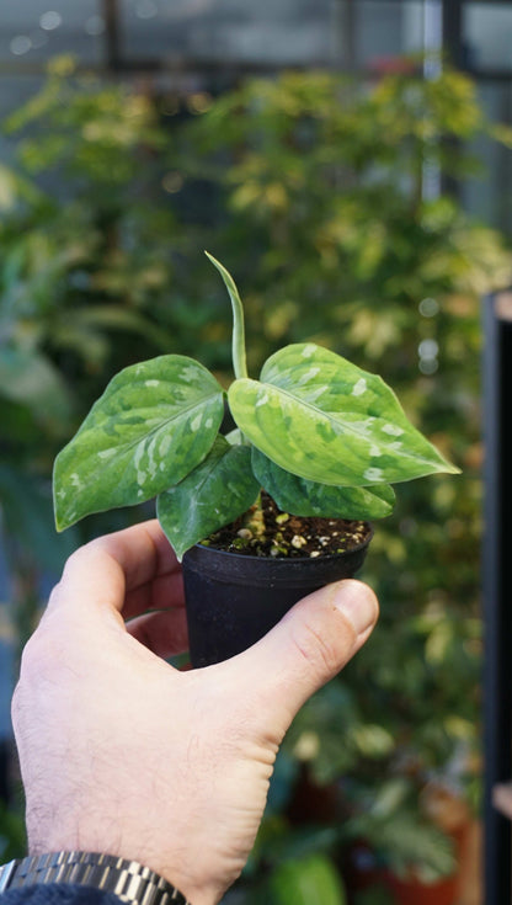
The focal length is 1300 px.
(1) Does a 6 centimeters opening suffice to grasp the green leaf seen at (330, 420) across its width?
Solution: yes
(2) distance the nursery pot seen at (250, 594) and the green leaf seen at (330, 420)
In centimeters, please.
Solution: 7.6
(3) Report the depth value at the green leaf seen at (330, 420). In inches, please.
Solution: 15.1
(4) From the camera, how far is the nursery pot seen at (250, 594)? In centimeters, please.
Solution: 43.0
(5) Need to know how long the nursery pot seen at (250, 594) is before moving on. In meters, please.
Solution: 0.066
